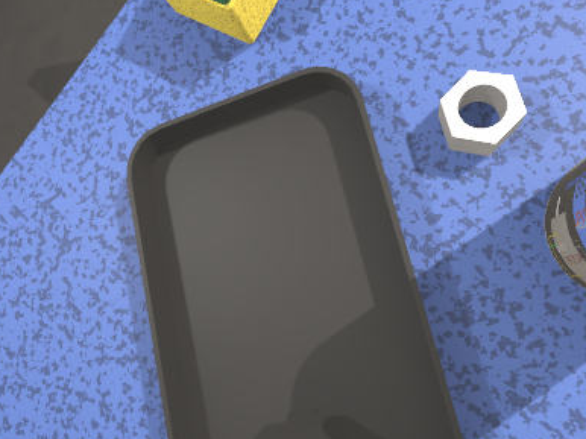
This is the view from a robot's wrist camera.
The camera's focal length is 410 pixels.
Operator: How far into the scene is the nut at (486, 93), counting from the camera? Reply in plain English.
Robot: Estimated at 0.191 m.
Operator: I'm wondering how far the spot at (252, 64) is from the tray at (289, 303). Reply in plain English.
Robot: Looks like 0.137 m.
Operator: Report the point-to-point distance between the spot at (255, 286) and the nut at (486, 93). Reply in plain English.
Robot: About 0.146 m, straight-line.
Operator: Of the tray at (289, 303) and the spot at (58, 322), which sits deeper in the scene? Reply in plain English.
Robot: It would be the spot at (58, 322).
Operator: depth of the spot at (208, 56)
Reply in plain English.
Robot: Looks like 0.251 m.
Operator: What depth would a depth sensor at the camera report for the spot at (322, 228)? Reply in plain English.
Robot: It's 0.208 m away.
